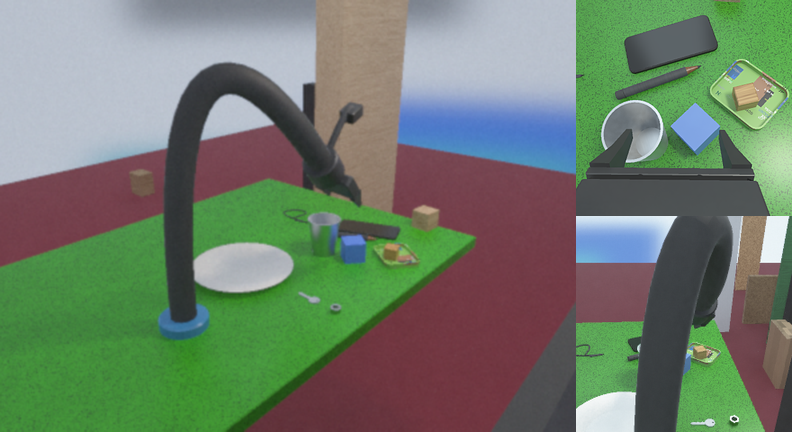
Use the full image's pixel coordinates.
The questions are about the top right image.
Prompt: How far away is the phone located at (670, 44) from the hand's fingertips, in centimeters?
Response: 24.4 cm

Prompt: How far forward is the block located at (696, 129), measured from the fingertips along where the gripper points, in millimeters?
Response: 95 mm

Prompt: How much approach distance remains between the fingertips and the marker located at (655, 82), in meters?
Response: 0.186 m

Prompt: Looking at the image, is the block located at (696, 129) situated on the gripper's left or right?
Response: right

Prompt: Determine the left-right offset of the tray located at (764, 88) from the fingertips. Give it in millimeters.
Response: right: 129 mm

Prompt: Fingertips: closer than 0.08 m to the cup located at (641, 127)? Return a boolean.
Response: false

